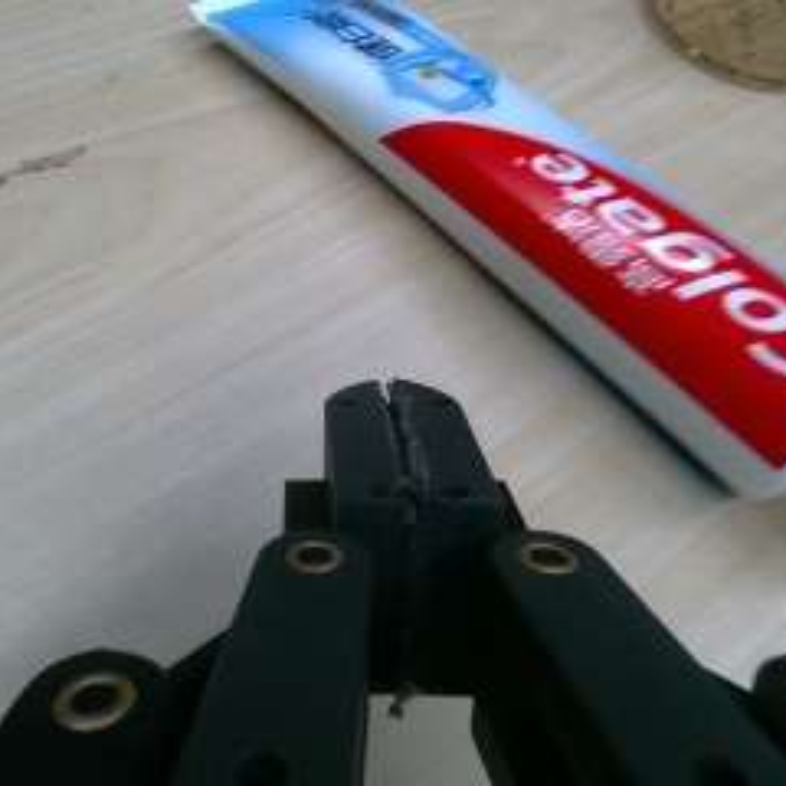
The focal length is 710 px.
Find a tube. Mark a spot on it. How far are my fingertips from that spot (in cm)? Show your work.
Where the fingertips would meet: at (385, 440), depth: about 11.4 cm
Tube: at (614, 247), depth: about 14.0 cm
Ahead = object depth - fingertip depth = 14.0 - 11.4 = 2.6 cm
Right of the fingertips: about 4.7 cm
Down from the fingertips: about -3.6 cm
Straight-line distance = sqrt(ahead^2 + right^2 + down^2) = sqrt(2.6^2 + 4.7^2 + (-3.6)^2) = 6.5 cm
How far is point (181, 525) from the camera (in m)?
0.135
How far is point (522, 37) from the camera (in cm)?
22.3
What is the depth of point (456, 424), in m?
0.093
